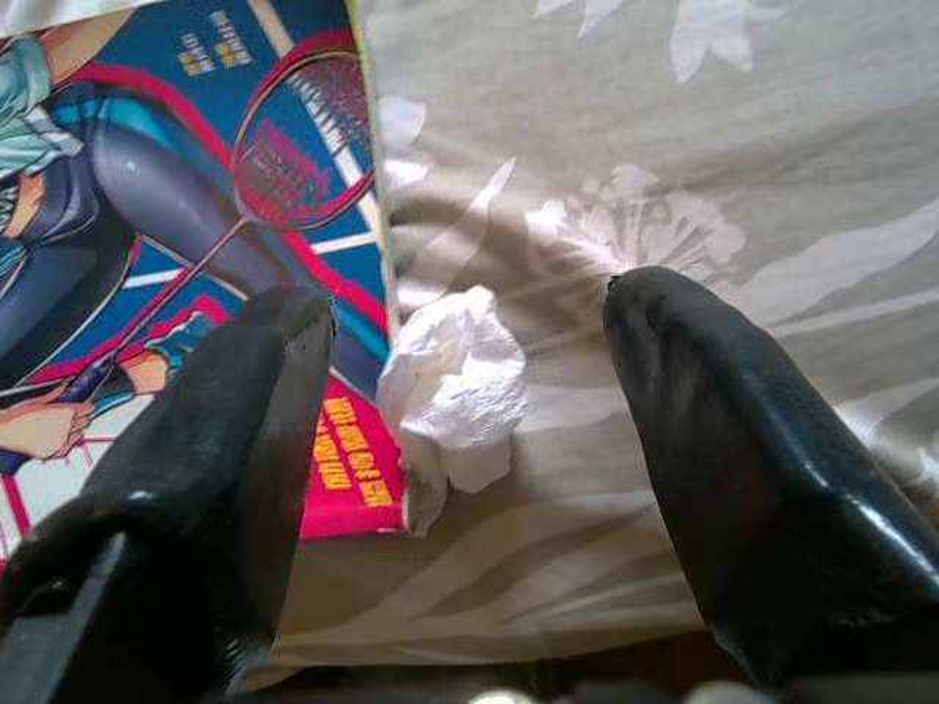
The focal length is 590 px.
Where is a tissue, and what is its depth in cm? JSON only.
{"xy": [451, 385], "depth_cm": 12.7}
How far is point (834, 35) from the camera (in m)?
0.15
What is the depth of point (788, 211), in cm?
14.7
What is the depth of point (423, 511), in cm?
14.8
